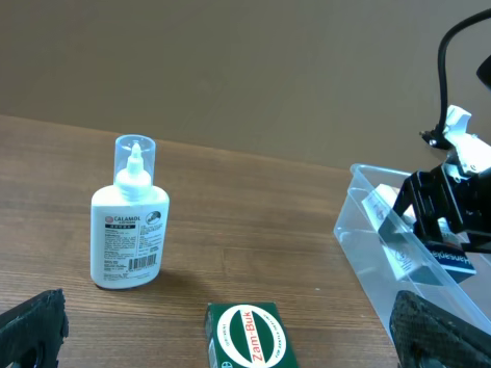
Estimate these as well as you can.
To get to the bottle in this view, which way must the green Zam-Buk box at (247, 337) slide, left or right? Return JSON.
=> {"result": "left"}
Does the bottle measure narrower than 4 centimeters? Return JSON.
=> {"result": false}
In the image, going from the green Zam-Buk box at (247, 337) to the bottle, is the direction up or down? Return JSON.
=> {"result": "up"}
